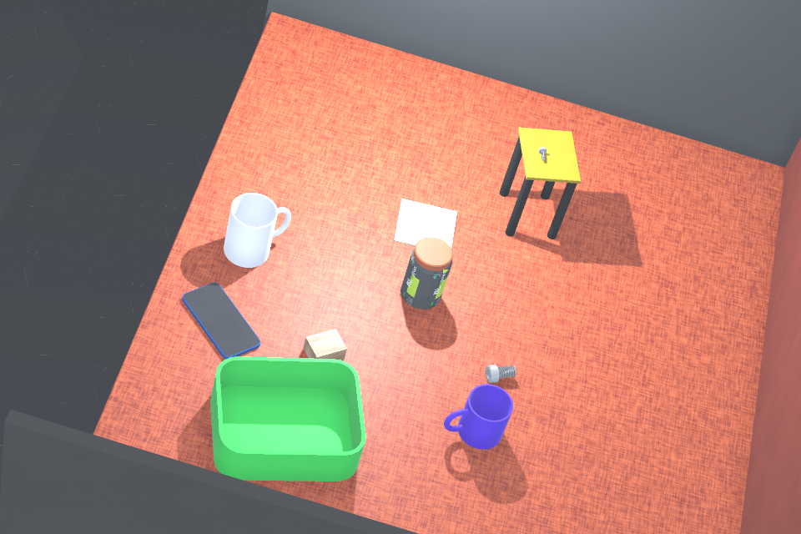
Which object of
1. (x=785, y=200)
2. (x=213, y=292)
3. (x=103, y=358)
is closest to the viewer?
(x=213, y=292)

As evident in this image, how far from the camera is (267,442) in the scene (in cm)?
305.9

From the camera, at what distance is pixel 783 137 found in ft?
12.018

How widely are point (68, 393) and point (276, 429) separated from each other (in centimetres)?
118.4

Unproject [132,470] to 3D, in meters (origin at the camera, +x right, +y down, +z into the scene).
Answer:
(-0.327, 0.248, 2.295)

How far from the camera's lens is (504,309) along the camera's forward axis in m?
3.342

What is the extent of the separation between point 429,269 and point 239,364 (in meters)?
0.378

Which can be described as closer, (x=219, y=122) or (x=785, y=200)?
(x=785, y=200)

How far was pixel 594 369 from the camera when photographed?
10.810 ft

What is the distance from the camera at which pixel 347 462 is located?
3.004 meters

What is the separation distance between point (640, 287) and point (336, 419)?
66.9 centimetres

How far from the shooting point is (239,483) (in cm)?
229.0

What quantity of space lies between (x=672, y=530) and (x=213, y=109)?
82.01 inches

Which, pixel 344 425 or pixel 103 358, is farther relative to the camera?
pixel 103 358

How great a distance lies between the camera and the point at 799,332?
3139 mm

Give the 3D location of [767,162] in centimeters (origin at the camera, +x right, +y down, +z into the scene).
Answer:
(72.5, -20.7, 371.9)

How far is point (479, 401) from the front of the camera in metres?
3.156
